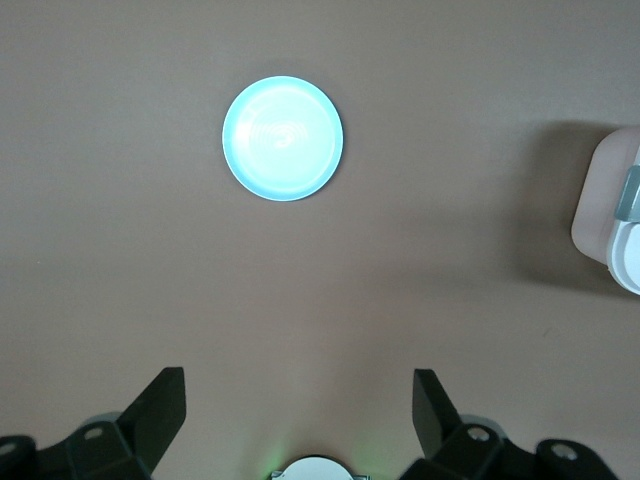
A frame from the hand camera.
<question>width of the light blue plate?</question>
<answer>I'd estimate 18.5 cm.</answer>
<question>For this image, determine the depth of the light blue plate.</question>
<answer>The camera is 59.4 cm from the light blue plate.</answer>
